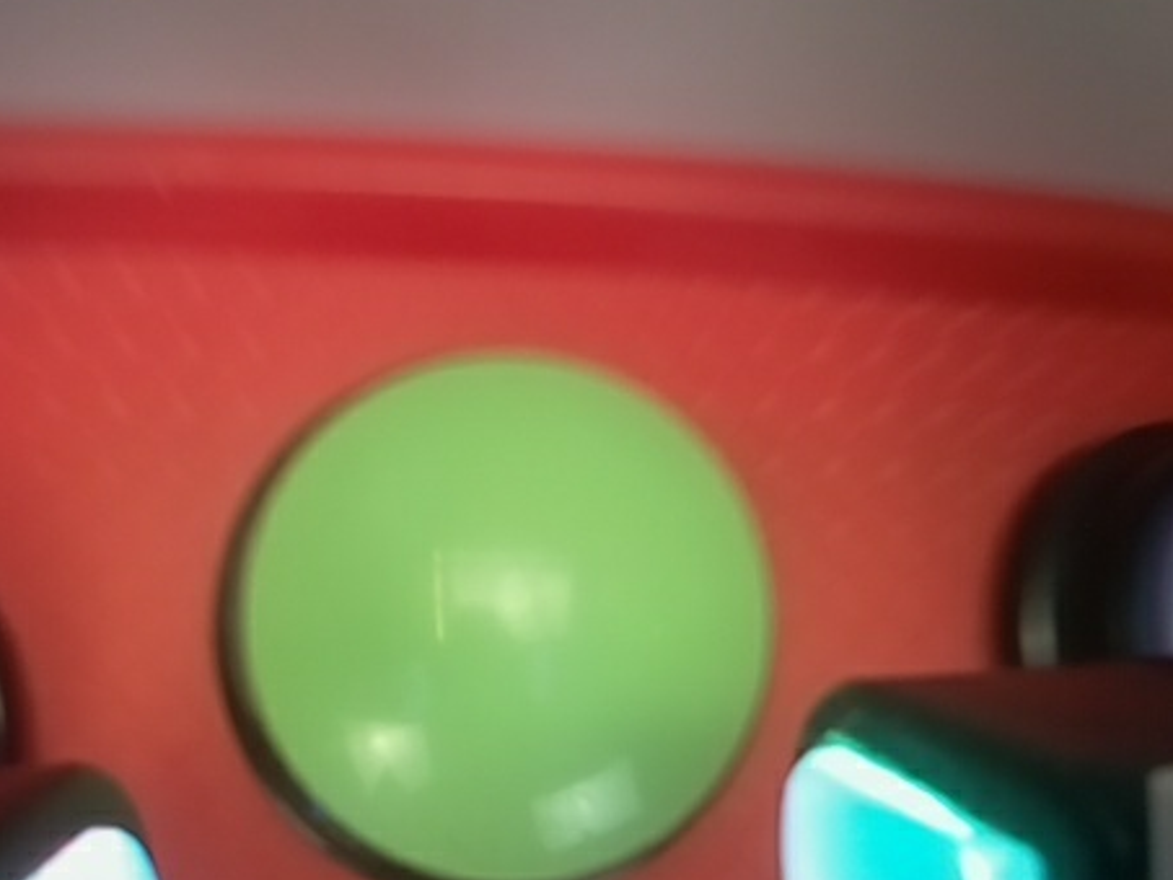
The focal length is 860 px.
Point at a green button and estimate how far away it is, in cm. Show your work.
Location: (501, 601)
Edge pixels: (226, 628), (770, 628)
Size in pixels = 770 - 226 = 544 px
Physical size ~ 7.3 cm
Distance from the camera = focal length * physical size / size in pixels = 860 * 7.3 / 544 = 11.5 cm
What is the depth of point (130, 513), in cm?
14.4
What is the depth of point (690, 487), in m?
0.119
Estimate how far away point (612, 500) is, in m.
0.117
